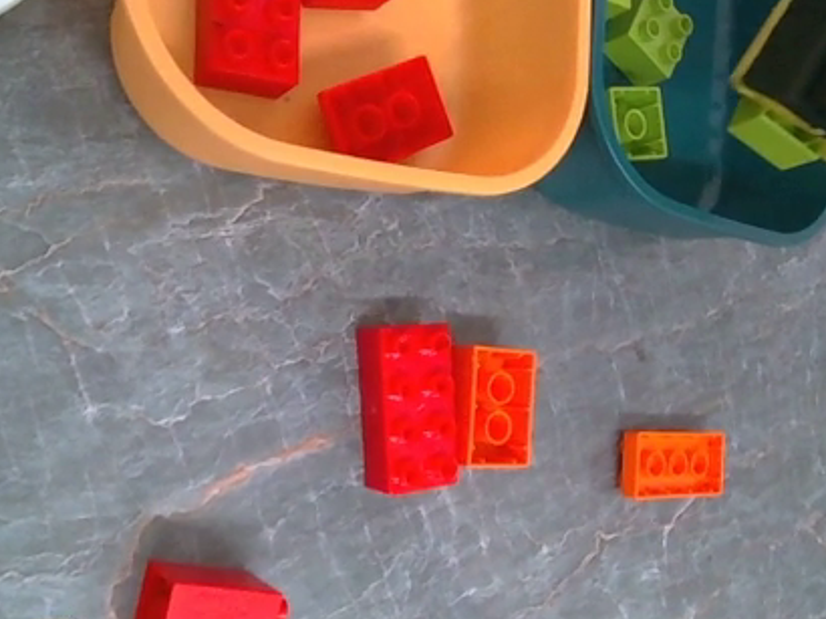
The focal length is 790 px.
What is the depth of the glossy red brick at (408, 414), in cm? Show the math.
True size ≈ 6.2 cm
Opposite edges: (404, 327), (412, 490)
Size in the image = √((412 − 404)² + (490 − 327)²) = 163 px
Distance from the camera = focal length × true size / size in the image = 790 × 6.2 / 163 = 30.0 cm
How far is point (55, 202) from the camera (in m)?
0.254
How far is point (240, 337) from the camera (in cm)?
28.7
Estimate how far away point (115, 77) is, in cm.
26.3
